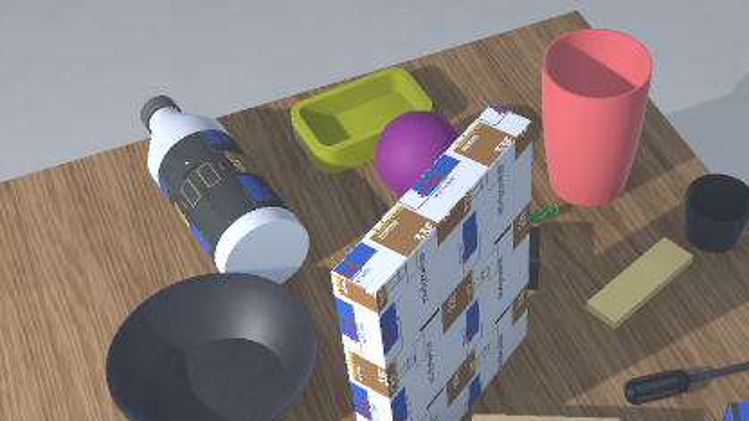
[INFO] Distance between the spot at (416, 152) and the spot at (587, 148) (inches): 4.9 in
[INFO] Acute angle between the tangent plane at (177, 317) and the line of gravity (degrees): 34 degrees
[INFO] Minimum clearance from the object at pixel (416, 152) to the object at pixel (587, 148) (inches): 2.4 in
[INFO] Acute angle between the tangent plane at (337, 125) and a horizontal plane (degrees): 2 degrees
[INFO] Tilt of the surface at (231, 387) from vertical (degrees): 90 degrees
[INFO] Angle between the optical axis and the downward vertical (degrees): 44 degrees
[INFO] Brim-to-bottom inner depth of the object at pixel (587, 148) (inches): 4.4 in
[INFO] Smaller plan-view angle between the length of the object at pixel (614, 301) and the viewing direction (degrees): 53 degrees
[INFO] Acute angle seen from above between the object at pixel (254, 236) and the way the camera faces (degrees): 26 degrees
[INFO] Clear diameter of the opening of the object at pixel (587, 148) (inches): 2.9 in
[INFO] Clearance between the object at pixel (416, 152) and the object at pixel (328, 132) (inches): 0.6 in
